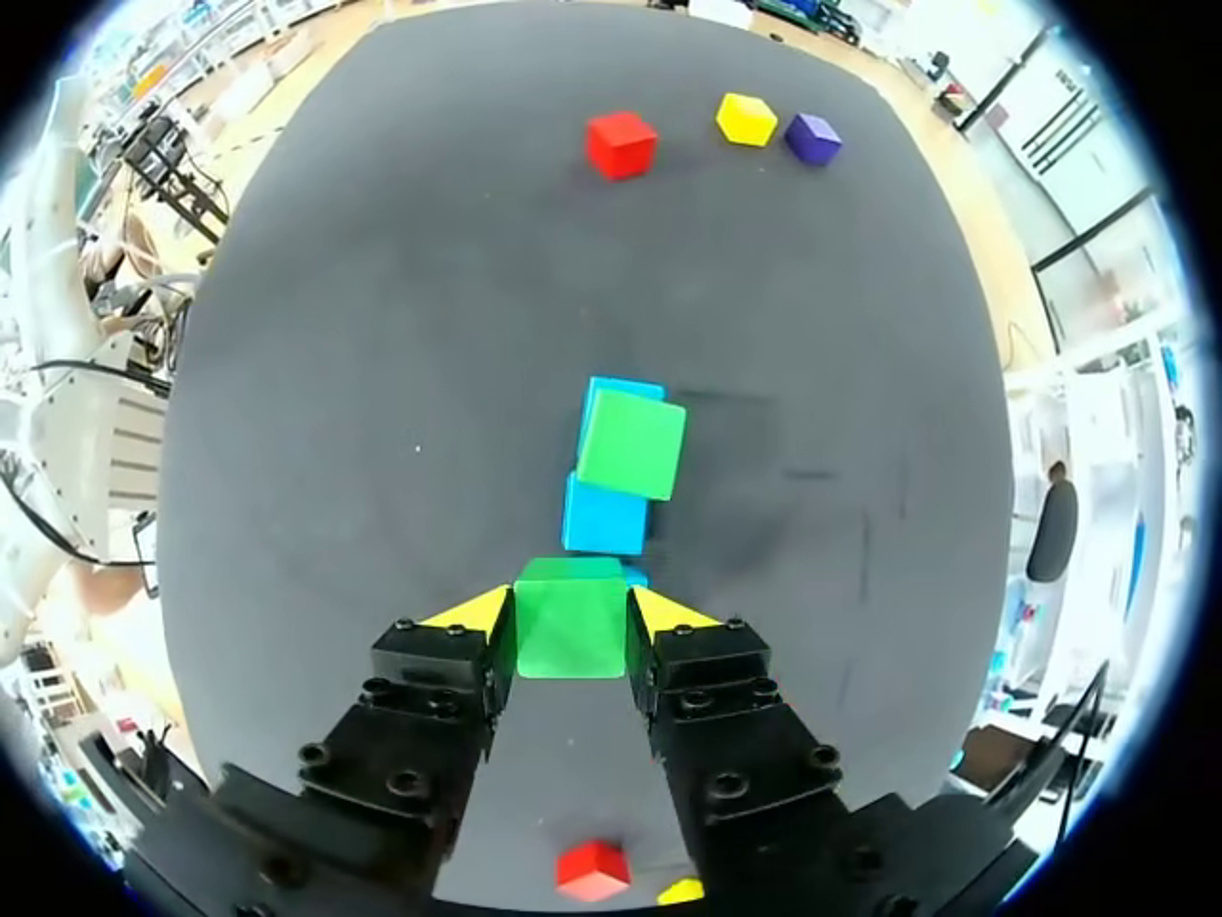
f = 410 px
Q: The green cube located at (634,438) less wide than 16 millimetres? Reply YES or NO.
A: NO.
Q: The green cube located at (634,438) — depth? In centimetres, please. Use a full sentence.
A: The green cube located at (634,438) appears at a camera distance of 12.3 centimetres.
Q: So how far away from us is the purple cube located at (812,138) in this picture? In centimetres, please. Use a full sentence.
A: Along the camera's viewing axis, the purple cube located at (812,138) is 19.5 centimetres out.
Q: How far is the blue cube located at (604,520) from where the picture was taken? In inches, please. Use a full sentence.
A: Looking through the camera, the blue cube located at (604,520) is about 5.8 inches away.
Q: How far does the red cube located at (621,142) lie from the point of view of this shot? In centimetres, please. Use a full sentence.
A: The red cube located at (621,142) appears at a camera distance of 17.4 centimetres.
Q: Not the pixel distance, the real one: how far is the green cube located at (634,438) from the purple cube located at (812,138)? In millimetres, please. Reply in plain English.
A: Straight-line distance, the green cube located at (634,438) to the purple cube located at (812,138): 280 millimetres.
